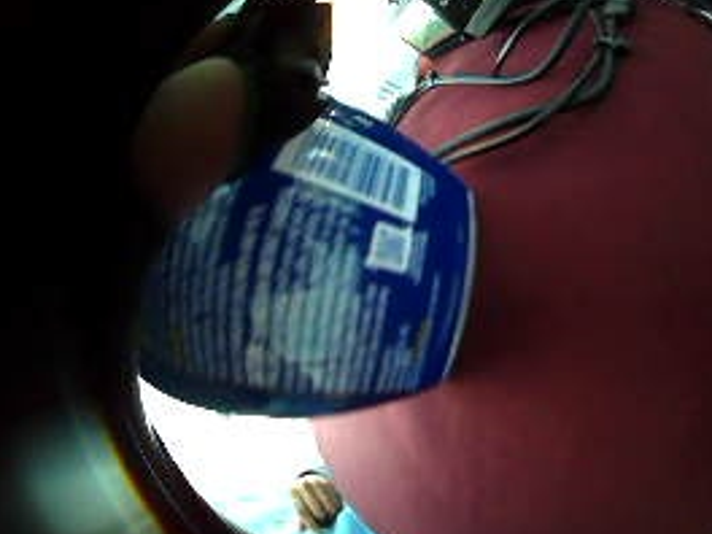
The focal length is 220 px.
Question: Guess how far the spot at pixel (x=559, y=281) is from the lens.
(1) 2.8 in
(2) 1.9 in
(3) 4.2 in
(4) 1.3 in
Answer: 2

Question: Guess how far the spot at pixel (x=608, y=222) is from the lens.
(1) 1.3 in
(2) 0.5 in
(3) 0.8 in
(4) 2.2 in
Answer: 1

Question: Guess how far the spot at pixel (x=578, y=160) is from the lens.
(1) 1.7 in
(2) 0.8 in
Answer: 1

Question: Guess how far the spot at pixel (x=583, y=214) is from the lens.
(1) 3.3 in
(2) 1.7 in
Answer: 2

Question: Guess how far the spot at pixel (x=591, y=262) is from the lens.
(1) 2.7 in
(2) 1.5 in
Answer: 2

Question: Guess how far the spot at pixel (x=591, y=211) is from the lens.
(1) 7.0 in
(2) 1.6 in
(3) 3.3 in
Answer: 2

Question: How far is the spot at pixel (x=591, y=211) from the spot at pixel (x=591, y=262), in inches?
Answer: 0.7 in

